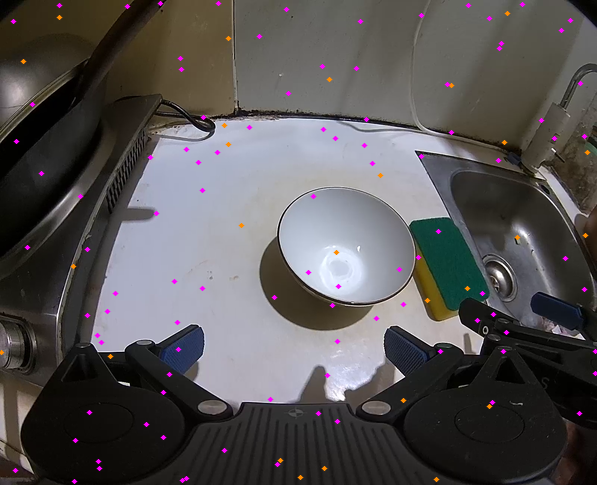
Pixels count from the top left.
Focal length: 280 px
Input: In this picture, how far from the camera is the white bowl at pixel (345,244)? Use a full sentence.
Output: Along the camera's viewing axis, the white bowl at pixel (345,244) is 10.9 inches out.
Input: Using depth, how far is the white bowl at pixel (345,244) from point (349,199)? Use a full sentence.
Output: The estimated distance from point (349,199) to the white bowl at pixel (345,244) is 1.8 inches.
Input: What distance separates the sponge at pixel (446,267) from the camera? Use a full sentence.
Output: The range from the camera to the sponge at pixel (446,267) is 10.1 inches.
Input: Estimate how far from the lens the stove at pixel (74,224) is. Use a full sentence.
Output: The distance from the camera to the stove at pixel (74,224) is 7.3 inches.
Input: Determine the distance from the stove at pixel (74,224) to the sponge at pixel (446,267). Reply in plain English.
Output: Straight-line distance, the stove at pixel (74,224) to the sponge at pixel (446,267): 13.9 inches.
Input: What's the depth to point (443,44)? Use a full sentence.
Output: From the lens, point (443,44) is about 11.6 inches away.
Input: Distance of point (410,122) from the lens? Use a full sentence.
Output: In this image, the depth of point (410,122) is roughly 17.3 inches.
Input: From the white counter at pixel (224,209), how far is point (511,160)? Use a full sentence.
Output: The vector from the white counter at pixel (224,209) to point (511,160) has a length of 23.8 inches.
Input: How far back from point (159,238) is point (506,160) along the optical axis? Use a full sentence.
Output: The camera's distance to point (506,160) is greater than its distance to point (159,238) by 6.7 inches.
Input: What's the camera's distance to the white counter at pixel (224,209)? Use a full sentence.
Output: The white counter at pixel (224,209) has a depth from the camera of 12.2 inches.
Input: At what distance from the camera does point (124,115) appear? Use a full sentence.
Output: From the viewpoint of this photo, point (124,115) is 10.9 inches away.
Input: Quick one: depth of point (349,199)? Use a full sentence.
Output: The photo places point (349,199) at a depth of 10.1 inches.
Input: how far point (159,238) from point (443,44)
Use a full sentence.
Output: The straight-line distance between point (159,238) and point (443,44) is 19.6 inches.
